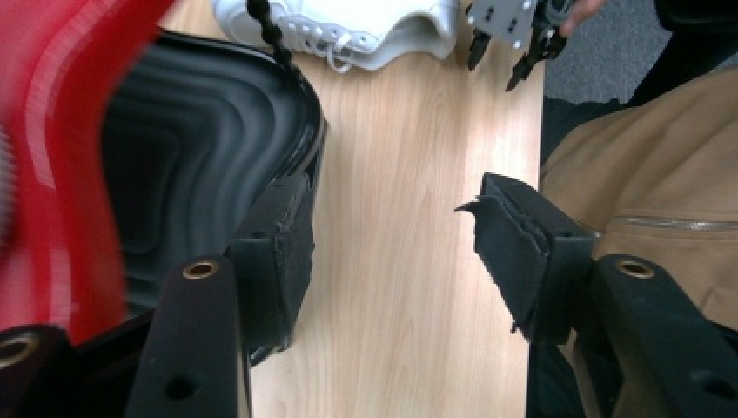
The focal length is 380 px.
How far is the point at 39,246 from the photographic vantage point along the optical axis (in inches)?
4.28

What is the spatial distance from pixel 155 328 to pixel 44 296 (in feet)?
0.244

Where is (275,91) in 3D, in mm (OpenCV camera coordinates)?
(-86, -109, 348)

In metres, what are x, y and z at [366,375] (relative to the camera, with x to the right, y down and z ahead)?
(-0.003, 0.177, 0.402)

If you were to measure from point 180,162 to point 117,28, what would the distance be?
0.203 meters

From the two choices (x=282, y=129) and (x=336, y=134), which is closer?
(x=282, y=129)

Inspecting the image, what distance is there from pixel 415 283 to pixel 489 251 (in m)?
0.315

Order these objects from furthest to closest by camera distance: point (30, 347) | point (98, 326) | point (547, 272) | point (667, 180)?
point (667, 180) → point (98, 326) → point (547, 272) → point (30, 347)

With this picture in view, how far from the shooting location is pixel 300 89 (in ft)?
1.132

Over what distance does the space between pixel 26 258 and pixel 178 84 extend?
26.3 cm

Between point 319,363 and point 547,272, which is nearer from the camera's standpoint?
point 547,272

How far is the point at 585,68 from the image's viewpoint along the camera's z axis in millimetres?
1103

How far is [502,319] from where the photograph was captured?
1.320 feet

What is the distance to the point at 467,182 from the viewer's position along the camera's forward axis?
1.407 feet

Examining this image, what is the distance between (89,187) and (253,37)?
1.170ft

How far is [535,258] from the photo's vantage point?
0.269 ft

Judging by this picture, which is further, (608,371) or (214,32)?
(214,32)

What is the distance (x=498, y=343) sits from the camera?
1.308 ft

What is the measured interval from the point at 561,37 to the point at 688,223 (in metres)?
0.192

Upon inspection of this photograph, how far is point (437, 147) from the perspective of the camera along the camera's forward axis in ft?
1.436

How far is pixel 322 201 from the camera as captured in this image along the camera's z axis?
0.435 meters

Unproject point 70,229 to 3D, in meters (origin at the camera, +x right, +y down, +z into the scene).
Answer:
(-0.091, 0.006, 0.114)

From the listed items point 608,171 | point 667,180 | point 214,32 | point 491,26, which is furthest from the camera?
point 214,32
